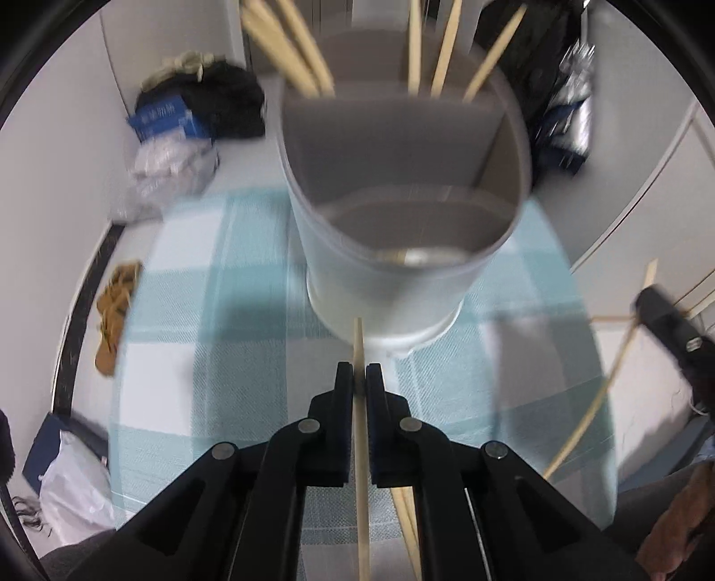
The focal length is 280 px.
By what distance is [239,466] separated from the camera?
0.064 meters

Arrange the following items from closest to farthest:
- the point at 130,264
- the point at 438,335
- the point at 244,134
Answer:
1. the point at 438,335
2. the point at 130,264
3. the point at 244,134

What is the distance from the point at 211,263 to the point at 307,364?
0.426 ft

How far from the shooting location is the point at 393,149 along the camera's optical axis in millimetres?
136

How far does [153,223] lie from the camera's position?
2.577 feet

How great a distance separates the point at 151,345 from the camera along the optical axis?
18.2 cm

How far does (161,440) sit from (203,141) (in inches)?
44.48

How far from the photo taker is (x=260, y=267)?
0.225m

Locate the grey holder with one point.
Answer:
(402, 215)

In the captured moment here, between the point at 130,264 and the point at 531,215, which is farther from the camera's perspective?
the point at 130,264

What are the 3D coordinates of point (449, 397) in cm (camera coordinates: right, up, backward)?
(6.6, -6.5, -18.1)

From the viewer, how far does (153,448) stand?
0.474ft

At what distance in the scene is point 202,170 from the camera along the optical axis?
2.669 ft

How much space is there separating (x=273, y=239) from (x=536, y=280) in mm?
256

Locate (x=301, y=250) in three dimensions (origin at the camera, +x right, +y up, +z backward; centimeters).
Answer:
(-4.9, 4.8, -23.5)

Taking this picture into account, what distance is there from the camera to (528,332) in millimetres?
206

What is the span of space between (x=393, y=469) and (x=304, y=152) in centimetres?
14.4

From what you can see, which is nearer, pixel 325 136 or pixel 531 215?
pixel 325 136
